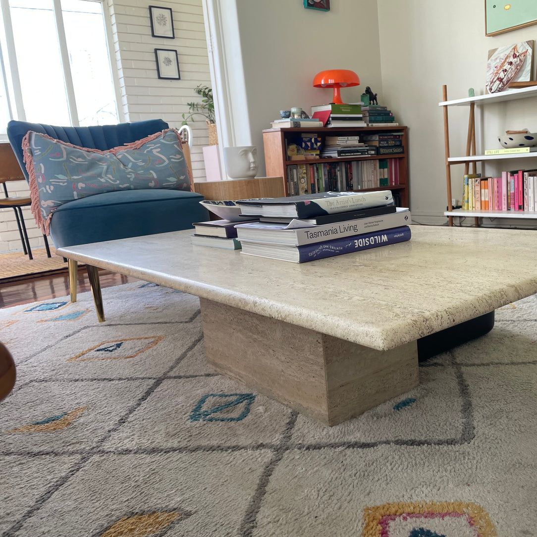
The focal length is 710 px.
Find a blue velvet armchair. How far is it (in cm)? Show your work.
Pixel: (110, 204)
Endpoints: (11, 121), (152, 234)
Apparent size = √((152 - 11)² + (234 - 121)²) = 181 px
True size ≈ 80.1 cm
Distance = focal length × true size / apparent size = 710 × 80.1 / 181 = 314.2 cm
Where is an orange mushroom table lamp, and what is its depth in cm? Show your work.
Pixel: (336, 81)
Endpoints: (313, 81), (359, 81)
Apparent size = 359 - 313 = 46 px
True size ≈ 28.7 cm
Distance = focal length × true size / apparent size = 710 × 28.7 / 46 = 443.0 cm
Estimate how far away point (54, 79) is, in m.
5.408
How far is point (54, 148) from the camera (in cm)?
326.0
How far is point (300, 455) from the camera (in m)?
1.633
